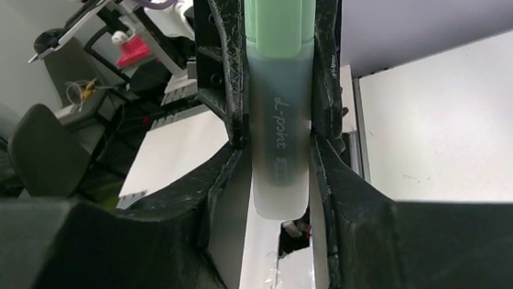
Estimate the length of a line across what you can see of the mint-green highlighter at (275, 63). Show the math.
Real span ≈ 2.2 cm
Edge pixels: (248, 63), (311, 63)
Span in pixels = 311 − 248 = 63 px
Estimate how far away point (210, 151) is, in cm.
81.5
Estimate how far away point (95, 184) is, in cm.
236.9
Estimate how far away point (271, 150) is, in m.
0.137
